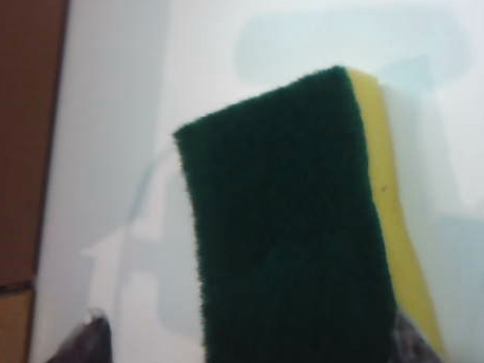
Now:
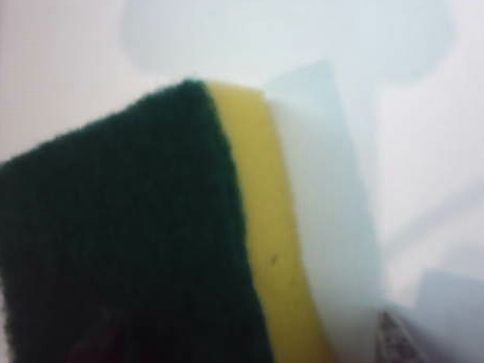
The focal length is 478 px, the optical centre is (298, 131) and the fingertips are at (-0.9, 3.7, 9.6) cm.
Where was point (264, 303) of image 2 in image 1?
[379, 213]
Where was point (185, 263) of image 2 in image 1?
[326, 181]
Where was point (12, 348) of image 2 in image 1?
[199, 240]
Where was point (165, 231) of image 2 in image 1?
[313, 162]
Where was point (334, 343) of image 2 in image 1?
[419, 258]
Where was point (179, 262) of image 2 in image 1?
[323, 181]
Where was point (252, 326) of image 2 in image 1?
[372, 224]
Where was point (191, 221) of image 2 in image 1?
[332, 155]
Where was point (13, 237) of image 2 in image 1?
[202, 167]
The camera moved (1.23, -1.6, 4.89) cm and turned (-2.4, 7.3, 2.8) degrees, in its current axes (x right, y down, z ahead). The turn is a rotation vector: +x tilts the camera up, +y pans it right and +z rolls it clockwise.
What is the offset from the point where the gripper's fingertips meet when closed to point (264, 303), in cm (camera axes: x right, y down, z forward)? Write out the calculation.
Same point in image 1: (379, 213)
Lens distortion: small
Corrected for the turn = (379, 213) rotated by (2.4, -7.3, -2.8) degrees = (320, 189)
Shift in y = 189 - 303 = -114 px
Pixels from centre = 189 - 131 = 58 px
Depth = (focal length × move down - pixels from centre × move ahead) / shift = (478 × (-1.6) - 58 × 4.89) / (-114) = (-764.8 - 283.62) / (-114) = -1048.42 / (-114) = 9.2 cm
Right of the camera = (x - centre x) × depth / focal length = (264 - 298) × 9.2 / 478 = -0.7 cm
Down from the camera = (y - centre y) × depth / focal length = (303 - 131) × 9.2 / 478 = 3.3 cm
Offset = (right, down, depth) - fingertips = (-0.7, 3.3, 9.2) - (-0.9, 3.7, 9.6) = (0.2, -0.4, -0.4) cm
Between the fingers? yes
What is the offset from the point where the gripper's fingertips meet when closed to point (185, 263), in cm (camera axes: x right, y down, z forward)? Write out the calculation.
Same point in image 1: (326, 181)
Lens distortion: small
Corrected for the turn = (326, 181) rotated by (2.4, -7.3, -2.8) degrees = (267, 161)
Shift in y = 161 - 263 = -102 px
Pixels from centre = 161 - 131 = 30 px
Depth = (focal length × move down - pixels from centre × move ahead) / shift = (478 × (-1.6) - 30 × 4.89) / (-102) = (-764.8 - 146.7) / (-102) = -911.5 / (-102) = 8.9 cm
Right of the camera = (x - centre x) × depth / focal length = (185 - 298) × 8.9 / 478 = -2.1 cm
Down from the camera = (y - centre y) × depth / focal length = (263 - 131) × 8.9 / 478 = 2.5 cm
Offset = (right, down, depth) - fingertips = (-2.1, 2.5, 8.9) - (-0.9, 3.7, 9.6) = (-1.2, -1.2, -0.7) cm
Between the fingers? maybe
